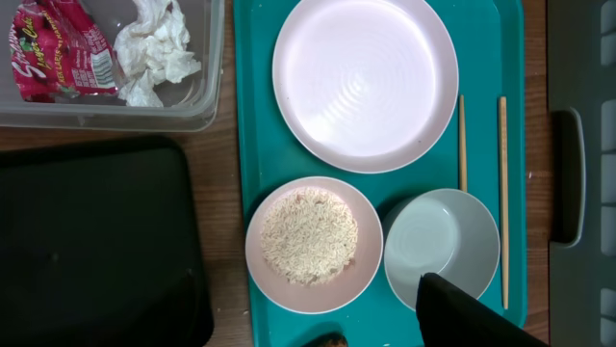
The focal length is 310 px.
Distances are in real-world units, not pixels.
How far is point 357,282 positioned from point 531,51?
0.33 m

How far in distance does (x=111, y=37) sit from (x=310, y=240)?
244 mm

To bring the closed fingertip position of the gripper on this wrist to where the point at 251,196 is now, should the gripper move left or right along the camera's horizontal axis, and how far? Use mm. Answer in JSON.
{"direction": "left", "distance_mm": 53}

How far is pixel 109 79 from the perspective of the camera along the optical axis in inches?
9.54

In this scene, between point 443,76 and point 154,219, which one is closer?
point 154,219

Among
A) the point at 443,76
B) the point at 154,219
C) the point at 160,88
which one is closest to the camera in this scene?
the point at 160,88

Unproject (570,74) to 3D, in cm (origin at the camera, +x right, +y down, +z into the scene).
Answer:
(28.4, -10.9, 33.6)

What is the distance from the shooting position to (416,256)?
0.33 meters

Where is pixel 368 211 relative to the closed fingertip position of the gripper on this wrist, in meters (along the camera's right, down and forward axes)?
(0.054, 0.000, 0.188)

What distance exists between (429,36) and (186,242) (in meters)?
0.31

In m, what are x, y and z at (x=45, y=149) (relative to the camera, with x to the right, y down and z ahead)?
(-0.227, -0.021, 0.267)

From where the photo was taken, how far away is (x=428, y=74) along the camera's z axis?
31.9 cm

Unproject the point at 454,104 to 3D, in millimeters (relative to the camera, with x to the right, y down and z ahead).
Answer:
(146, -70, 313)

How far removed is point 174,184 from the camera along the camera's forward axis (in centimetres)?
28.8

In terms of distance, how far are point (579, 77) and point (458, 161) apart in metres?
0.15

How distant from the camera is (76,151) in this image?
0.889 feet

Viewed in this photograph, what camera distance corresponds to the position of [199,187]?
11.62 inches

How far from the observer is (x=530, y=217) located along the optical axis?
0.36 m

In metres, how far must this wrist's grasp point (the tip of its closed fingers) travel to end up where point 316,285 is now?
0.22

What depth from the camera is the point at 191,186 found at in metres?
0.29

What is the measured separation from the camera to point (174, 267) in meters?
0.29

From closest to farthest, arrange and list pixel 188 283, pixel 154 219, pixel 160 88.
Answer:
1. pixel 188 283
2. pixel 160 88
3. pixel 154 219

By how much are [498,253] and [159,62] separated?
349 millimetres

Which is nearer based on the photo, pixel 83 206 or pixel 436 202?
pixel 83 206

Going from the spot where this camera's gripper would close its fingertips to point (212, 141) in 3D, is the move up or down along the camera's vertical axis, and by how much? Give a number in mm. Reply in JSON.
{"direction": "up", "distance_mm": 65}

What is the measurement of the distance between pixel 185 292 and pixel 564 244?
42.2cm

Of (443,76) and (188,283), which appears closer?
(188,283)
